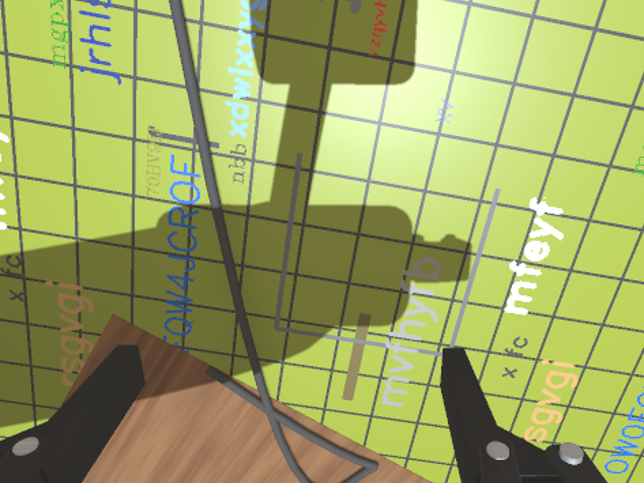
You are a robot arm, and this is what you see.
Prompt: quick q: the spot at pixel (229, 188) under 400 mm from the cam?
A. No
B. Yes
Response: B

Prompt: how far the spot at pixel (229, 188) from the spot at pixel (81, 211)
A. 71 mm
B. 44 mm
Response: A

Prompt: What's the distance from my viewpoint to the spot at pixel (562, 263)?
A. 231 mm
B. 107 mm
C. 49 mm
Response: A

Prompt: How far away does the spot at pixel (490, 108) sit from the point where this was shot?
A. 130 mm
B. 208 mm
Response: B

Prompt: What's the distance from my viewpoint to the spot at pixel (10, 287)?
A. 137 mm
B. 258 mm
Response: B

Prompt: what depth is the spot at pixel (432, 218) at
A. 107 mm
B. 51 mm
C. 228 mm
D. 484 mm
Response: C

Prompt: Length of the straight line joining the spot at pixel (432, 218) and the spot at pixel (211, 351)?
A. 258 mm
B. 133 mm
C. 499 mm
Response: B

Prompt: Camera-to-spot at pixel (211, 351) range?
A. 264 mm
B. 472 mm
Response: A

